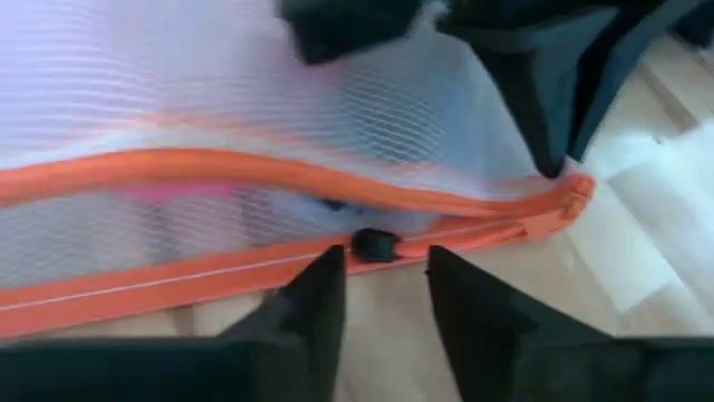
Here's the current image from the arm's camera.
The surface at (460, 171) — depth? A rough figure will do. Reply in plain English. The surface at (460, 171) appears at a camera distance of 148mm.
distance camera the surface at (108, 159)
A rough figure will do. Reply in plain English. The surface at (108, 159) sits 102mm from the camera.
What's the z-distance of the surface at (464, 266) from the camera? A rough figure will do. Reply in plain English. The distance from the camera to the surface at (464, 266) comes out to 88mm.
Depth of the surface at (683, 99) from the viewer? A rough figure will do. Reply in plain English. The surface at (683, 99) has a depth from the camera of 219mm.
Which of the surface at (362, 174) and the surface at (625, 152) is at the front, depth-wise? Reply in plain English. When the surface at (362, 174) and the surface at (625, 152) are compared by distance to the camera, the closer is the surface at (362, 174).
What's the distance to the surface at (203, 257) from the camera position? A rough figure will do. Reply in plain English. The surface at (203, 257) appears at a camera distance of 134mm.
